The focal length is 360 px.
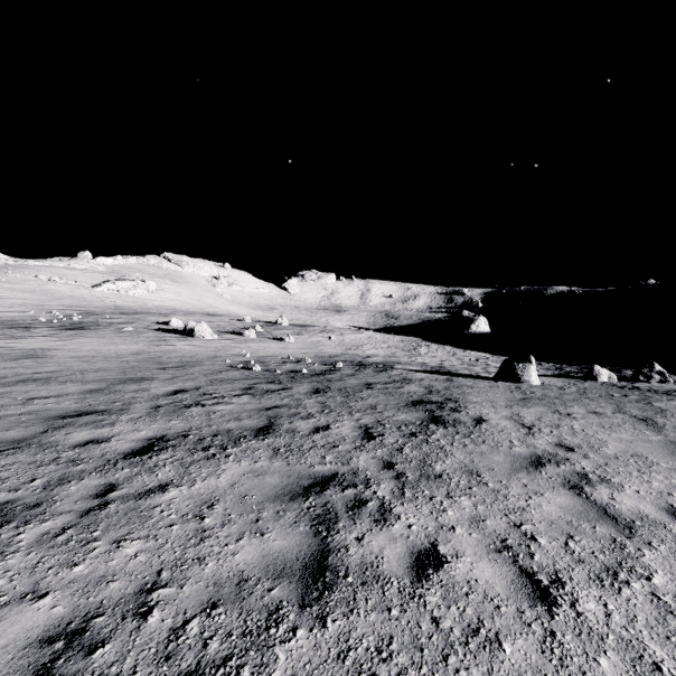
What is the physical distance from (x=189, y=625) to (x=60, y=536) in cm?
200

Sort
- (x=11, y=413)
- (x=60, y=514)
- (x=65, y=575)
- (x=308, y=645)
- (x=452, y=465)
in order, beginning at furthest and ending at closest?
(x=11, y=413) > (x=452, y=465) > (x=60, y=514) > (x=65, y=575) > (x=308, y=645)

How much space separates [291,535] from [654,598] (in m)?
3.66

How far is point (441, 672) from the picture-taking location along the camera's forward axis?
8.65 feet

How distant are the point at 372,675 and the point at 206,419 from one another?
6222 mm

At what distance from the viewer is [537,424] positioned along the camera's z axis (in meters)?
8.92

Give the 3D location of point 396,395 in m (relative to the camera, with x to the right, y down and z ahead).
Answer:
(1.88, 1.86, 11.43)

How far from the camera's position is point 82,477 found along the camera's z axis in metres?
5.10

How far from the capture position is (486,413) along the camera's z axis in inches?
379

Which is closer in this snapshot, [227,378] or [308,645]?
[308,645]

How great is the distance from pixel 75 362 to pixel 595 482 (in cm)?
1720

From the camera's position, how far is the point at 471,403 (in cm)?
1077

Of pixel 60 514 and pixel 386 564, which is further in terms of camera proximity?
pixel 60 514

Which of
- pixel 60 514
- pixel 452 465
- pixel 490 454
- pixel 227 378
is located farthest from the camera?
pixel 227 378

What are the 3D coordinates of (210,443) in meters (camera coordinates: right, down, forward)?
(-2.30, 1.93, 6.55)

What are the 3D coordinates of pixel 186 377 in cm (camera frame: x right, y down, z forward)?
(-527, 140, 1252)

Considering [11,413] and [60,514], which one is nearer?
[60,514]

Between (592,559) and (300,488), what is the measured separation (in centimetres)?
357

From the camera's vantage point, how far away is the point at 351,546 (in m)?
3.95

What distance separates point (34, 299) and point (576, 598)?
5226cm

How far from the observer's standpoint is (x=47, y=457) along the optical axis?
18.6 ft

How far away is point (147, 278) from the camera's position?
76593 mm

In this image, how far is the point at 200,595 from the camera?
3181 mm
